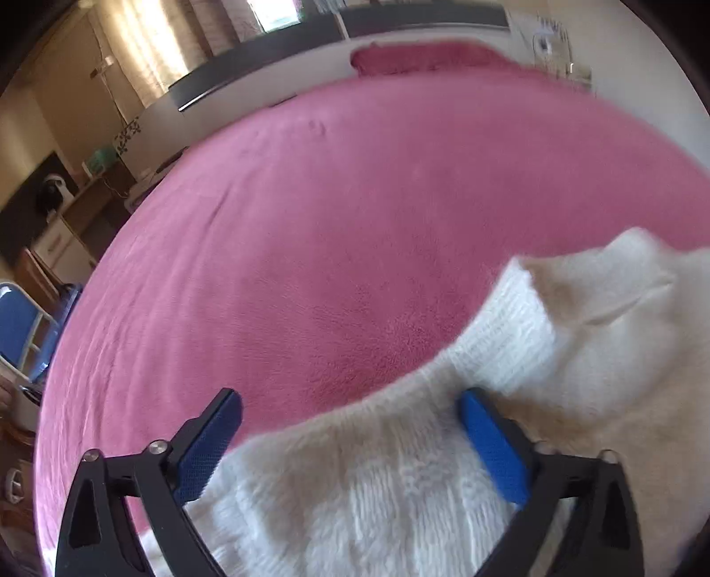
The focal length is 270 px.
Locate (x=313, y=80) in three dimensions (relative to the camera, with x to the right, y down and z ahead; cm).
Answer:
(-19.2, -116.2, 103.1)

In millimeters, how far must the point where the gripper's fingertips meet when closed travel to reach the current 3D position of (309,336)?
34

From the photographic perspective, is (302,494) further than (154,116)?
No

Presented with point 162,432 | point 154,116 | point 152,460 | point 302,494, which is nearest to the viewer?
point 152,460

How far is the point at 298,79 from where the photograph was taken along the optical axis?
3.336 feet

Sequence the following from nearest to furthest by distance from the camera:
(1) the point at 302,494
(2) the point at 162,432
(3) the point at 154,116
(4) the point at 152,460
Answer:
1. (4) the point at 152,460
2. (1) the point at 302,494
3. (2) the point at 162,432
4. (3) the point at 154,116

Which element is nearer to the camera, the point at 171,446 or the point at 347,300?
the point at 171,446

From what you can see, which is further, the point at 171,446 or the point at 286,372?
the point at 286,372

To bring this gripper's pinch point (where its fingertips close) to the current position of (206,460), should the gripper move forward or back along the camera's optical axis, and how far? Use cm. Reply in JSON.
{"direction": "back", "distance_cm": 5.5}

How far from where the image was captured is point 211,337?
16.8 cm

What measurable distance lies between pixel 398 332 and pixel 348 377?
1.30 inches

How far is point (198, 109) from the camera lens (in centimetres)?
103.9

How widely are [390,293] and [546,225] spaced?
125mm

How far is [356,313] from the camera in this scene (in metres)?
0.15

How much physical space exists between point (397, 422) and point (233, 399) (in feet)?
0.23

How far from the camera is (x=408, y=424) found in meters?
0.10

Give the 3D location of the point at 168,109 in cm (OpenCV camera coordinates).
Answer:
(-103.8, -113.5, 98.4)

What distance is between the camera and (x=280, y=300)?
6.73 inches

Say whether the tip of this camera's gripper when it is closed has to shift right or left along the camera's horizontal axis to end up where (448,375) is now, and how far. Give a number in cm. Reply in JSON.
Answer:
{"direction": "right", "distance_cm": 4.1}

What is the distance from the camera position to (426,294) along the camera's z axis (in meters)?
0.14

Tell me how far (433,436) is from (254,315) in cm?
12.7

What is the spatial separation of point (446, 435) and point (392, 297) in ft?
0.25

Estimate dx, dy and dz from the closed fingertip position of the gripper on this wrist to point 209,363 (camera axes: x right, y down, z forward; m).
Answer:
(-0.089, 0.000, 0.024)

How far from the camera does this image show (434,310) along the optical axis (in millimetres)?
135

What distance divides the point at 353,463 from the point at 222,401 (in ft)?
0.19

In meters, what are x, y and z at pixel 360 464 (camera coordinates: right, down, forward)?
(0.004, 0.062, 0.097)

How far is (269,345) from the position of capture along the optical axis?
0.492 feet
